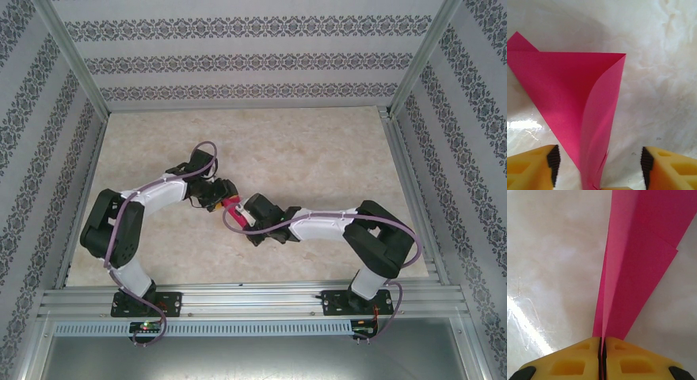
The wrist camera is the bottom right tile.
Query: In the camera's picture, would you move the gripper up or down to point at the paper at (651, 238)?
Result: Up
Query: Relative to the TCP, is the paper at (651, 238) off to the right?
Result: Yes
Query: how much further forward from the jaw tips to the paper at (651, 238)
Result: 38 mm
